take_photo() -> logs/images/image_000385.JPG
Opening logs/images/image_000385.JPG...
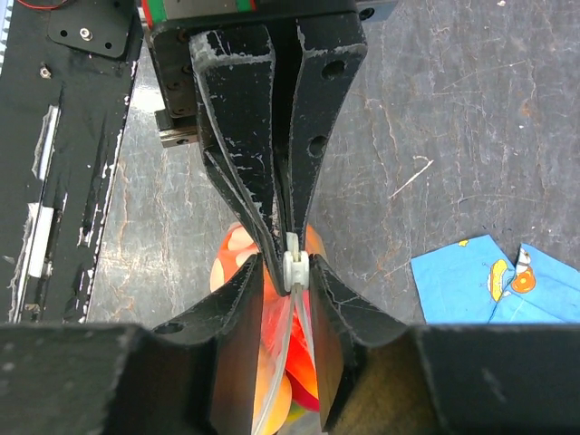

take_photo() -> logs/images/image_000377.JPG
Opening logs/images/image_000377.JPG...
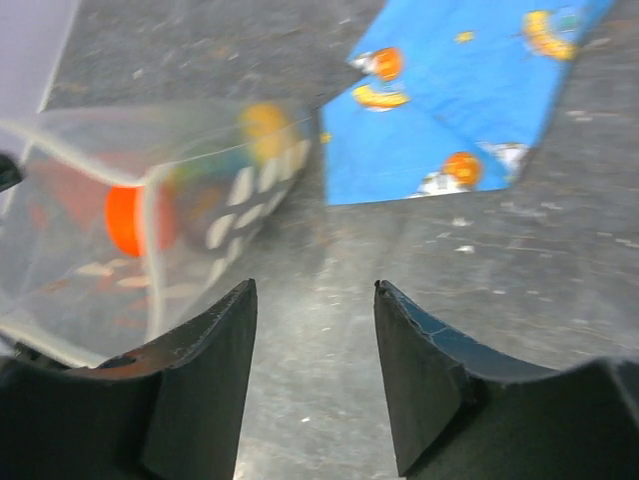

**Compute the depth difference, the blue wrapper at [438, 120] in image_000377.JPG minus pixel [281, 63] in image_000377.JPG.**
-0.066 metres

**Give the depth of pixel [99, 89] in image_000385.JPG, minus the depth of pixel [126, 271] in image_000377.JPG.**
-0.145 metres

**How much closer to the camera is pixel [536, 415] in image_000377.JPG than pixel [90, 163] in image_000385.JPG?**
0.301 metres

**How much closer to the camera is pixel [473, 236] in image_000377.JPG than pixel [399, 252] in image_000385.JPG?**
0.058 metres

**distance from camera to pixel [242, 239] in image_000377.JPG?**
0.334 metres

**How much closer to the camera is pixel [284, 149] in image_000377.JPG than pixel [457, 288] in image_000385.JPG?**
0.075 metres

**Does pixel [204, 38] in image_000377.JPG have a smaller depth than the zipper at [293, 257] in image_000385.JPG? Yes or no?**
No

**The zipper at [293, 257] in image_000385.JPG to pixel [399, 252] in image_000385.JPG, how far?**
0.276 metres

